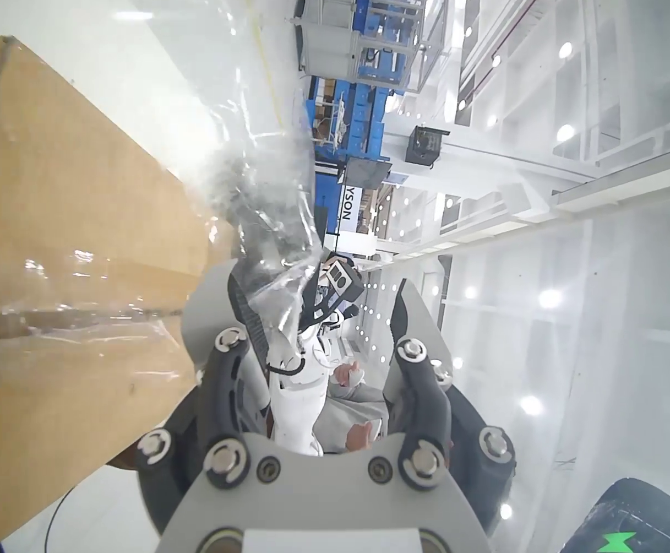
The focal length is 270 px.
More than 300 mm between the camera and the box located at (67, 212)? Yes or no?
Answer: no
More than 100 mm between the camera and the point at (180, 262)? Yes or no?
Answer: yes
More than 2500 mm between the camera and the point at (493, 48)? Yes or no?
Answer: yes
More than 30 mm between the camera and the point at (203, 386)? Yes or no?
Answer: yes
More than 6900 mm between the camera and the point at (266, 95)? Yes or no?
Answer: no
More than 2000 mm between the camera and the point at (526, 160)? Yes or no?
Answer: yes
